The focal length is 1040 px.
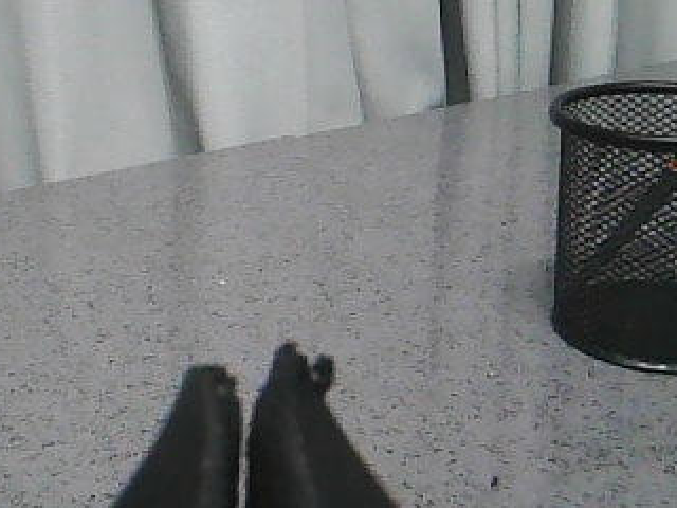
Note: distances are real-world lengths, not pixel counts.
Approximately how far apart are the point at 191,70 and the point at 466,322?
0.996ft

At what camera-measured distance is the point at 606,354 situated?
0.439 m

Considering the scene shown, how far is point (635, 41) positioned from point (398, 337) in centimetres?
56.0

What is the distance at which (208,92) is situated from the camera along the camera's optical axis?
27.24 inches

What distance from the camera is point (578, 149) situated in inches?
16.42

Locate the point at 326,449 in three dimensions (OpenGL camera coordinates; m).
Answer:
(-0.001, -0.017, -0.094)

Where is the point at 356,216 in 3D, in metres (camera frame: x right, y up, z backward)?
(0.010, 0.021, -0.593)

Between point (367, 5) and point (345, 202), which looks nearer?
point (345, 202)

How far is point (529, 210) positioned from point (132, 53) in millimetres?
264

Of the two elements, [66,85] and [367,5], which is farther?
[367,5]

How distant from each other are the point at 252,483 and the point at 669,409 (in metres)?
0.337

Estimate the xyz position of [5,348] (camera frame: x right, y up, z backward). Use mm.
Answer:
(-145, -41, -452)

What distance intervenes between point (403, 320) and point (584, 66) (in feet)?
1.575

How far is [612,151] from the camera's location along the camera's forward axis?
40.4cm

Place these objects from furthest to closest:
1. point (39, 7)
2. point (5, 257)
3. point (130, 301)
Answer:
point (39, 7)
point (5, 257)
point (130, 301)

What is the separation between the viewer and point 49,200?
616 mm

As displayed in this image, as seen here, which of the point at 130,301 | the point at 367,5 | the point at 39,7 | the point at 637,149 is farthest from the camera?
the point at 367,5

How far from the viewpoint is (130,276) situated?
52.0cm

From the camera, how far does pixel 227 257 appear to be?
1.778 feet

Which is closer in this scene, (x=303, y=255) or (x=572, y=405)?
(x=572, y=405)

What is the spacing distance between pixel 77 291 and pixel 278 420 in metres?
0.423

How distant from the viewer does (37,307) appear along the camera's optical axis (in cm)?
48.8

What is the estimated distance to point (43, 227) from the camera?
1.896 ft
